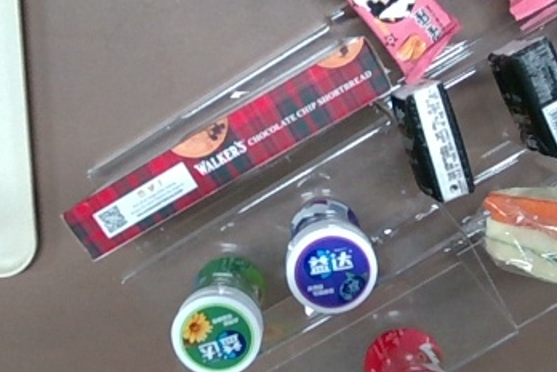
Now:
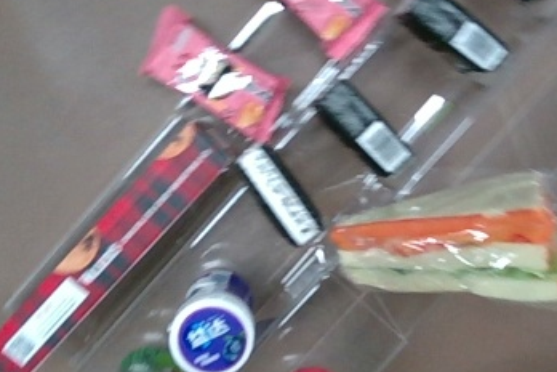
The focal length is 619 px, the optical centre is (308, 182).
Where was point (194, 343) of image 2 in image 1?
[313, 270]
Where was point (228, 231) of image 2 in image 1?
[339, 163]
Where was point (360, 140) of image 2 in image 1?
[545, 110]
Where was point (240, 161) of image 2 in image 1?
[413, 94]
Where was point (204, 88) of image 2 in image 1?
[372, 6]
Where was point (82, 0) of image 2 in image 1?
out of view
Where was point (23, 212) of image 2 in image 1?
[131, 80]
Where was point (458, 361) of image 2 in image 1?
[520, 363]
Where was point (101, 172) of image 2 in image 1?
[224, 63]
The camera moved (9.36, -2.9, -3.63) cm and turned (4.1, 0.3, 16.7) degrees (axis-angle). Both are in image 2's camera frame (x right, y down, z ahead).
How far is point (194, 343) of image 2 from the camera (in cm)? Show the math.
In image 1: (313, 270)
Lens distortion: small
With the camera's turn undone = (313, 270) rotated by (-4.1, -0.3, -16.7) degrees = (342, 310)
Shift in x = 342 − 194 = 148 px
Pixels from centre = 342 − 308 = 34 px
Depth = (focal length × move right − pixels from centre × move ahead) ÷ shift = (619 × 9.36 − 34 × (-3.63)) ÷ 148 = (5793.84 − (-123.42)) ÷ 148 = 5917.26 ÷ 148 = 40.0 cm
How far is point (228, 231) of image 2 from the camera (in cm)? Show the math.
In image 1: (339, 163)
Lens distortion: small
With the camera's turn undone = (339, 163) rotated by (-4.1, -0.3, -16.7) degrees = (335, 199)
Shift in x = 335 − 228 = 107 px
Pixels from centre = 335 − 308 = 27 px
Depth = (focal length × move right − pixels from centre × move ahead) ÷ shift = (619 × 9.36 − 27 × (-3.63)) ÷ 107 = (5793.84 − (-98.01)) ÷ 107 = 5891.85 ÷ 107 = 55.1 cm
